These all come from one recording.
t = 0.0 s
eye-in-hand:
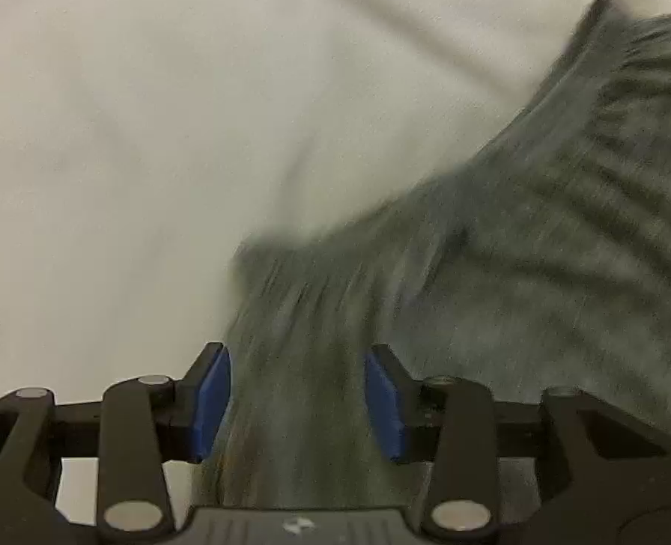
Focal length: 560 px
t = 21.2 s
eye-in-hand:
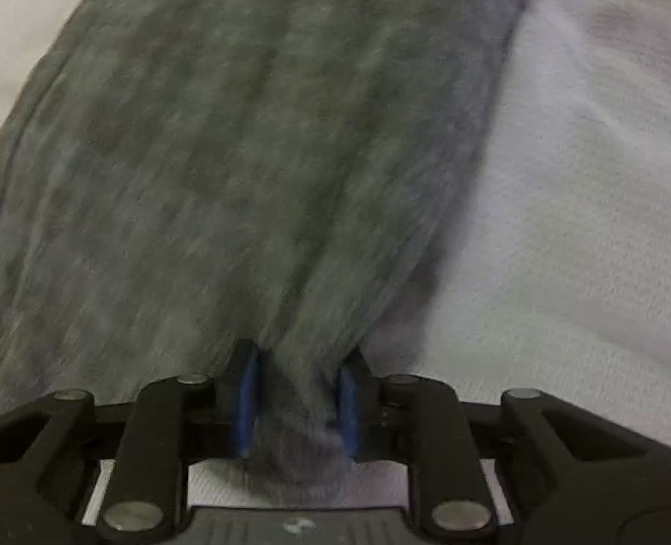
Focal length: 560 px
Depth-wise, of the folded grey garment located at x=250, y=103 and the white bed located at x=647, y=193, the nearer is the white bed.
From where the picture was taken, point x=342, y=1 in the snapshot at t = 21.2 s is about 6 inches away.
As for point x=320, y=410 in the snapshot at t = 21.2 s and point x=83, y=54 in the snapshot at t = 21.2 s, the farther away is point x=83, y=54 in the snapshot at t = 21.2 s.
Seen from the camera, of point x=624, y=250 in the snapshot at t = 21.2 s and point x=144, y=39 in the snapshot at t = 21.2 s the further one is point x=144, y=39 in the snapshot at t = 21.2 s.
